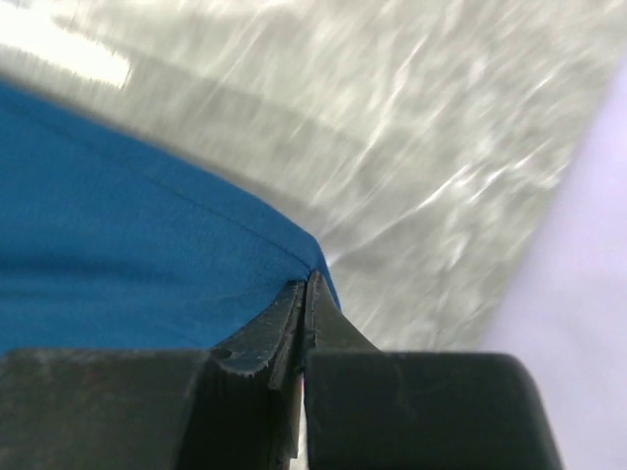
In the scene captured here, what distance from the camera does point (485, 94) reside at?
27.9 cm

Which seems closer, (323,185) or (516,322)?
(323,185)

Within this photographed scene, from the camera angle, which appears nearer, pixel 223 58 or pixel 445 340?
pixel 223 58

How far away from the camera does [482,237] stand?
1.011ft

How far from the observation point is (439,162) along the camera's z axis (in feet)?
0.93

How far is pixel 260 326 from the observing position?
0.307 feet

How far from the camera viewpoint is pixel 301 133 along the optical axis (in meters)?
0.26

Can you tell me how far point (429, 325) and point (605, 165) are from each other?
192 millimetres

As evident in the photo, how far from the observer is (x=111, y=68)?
0.22 m

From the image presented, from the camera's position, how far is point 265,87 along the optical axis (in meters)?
0.24

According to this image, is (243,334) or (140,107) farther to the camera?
(140,107)

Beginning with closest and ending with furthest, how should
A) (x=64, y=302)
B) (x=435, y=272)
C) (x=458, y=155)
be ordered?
(x=64, y=302) < (x=458, y=155) < (x=435, y=272)

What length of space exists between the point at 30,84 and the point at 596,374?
397mm

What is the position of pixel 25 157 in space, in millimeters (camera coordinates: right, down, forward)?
(-159, -42, 214)

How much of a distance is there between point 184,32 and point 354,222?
0.16 m

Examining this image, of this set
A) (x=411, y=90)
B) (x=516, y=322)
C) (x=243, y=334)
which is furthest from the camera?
(x=516, y=322)

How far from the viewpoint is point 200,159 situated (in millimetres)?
246

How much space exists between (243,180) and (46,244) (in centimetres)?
11.9

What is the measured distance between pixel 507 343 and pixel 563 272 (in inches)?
2.96

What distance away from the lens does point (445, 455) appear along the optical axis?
2.9 cm

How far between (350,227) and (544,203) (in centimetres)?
16.8

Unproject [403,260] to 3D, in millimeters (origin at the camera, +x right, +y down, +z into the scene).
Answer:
(69, 20, 297)

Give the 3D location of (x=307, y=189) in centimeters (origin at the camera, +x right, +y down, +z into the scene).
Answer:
(-0.4, -3.1, 26.6)
